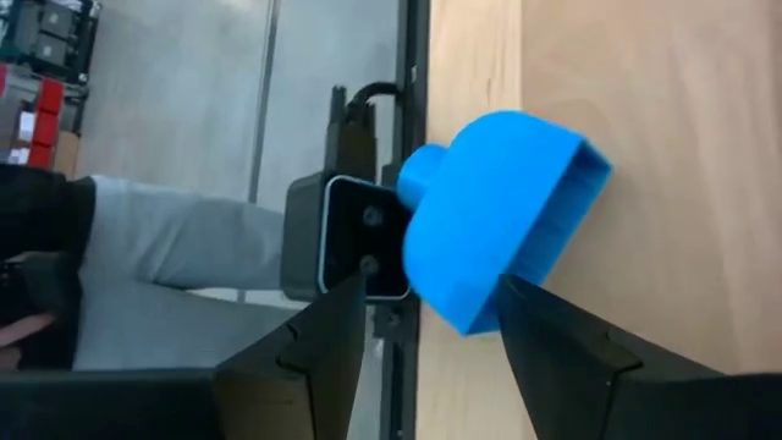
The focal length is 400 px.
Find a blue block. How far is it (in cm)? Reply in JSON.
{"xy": [501, 191], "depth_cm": 10.9}
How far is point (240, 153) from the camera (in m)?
2.039
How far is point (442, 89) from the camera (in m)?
0.172
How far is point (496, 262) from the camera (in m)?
0.107
